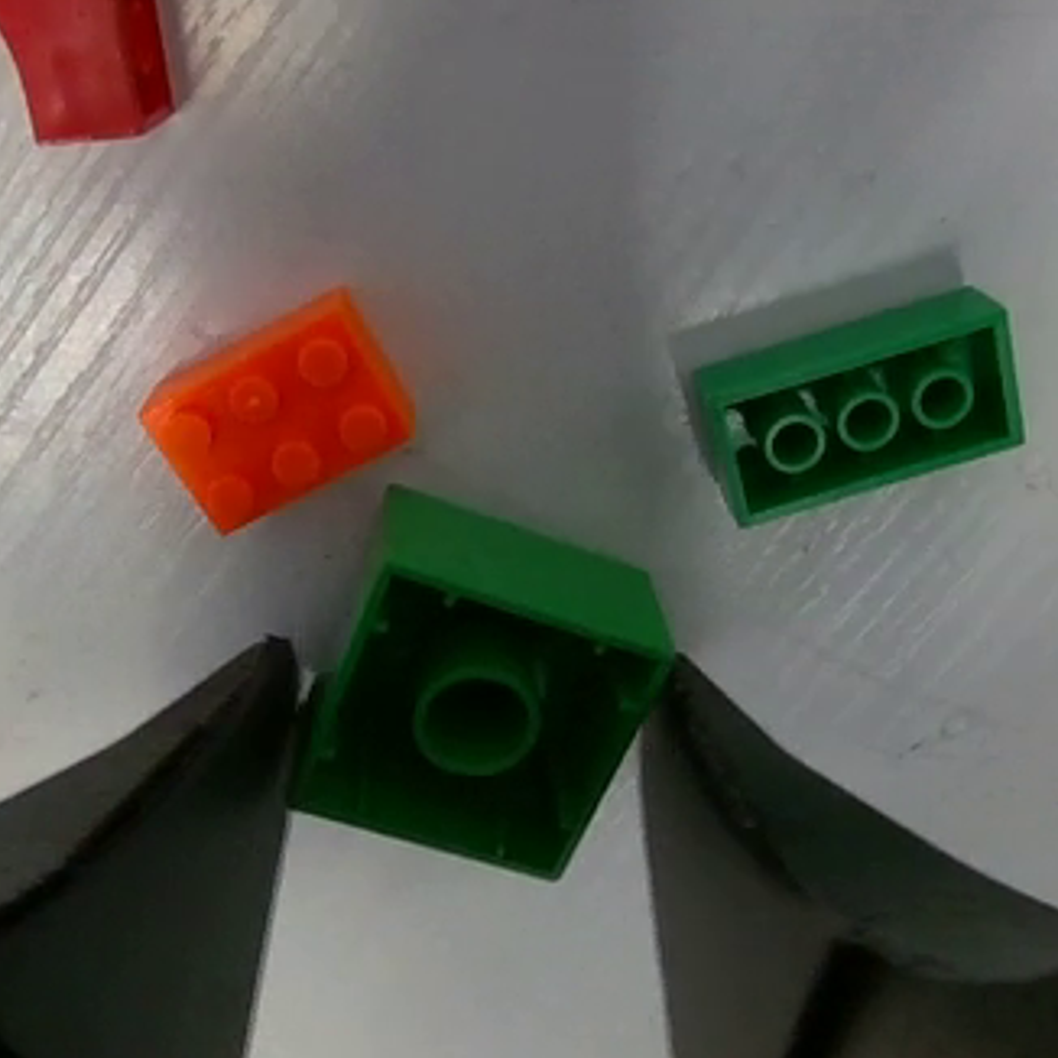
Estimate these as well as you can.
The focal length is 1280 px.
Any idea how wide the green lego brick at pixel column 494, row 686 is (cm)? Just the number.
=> 3.1
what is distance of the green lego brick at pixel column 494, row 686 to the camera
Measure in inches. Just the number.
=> 5.4
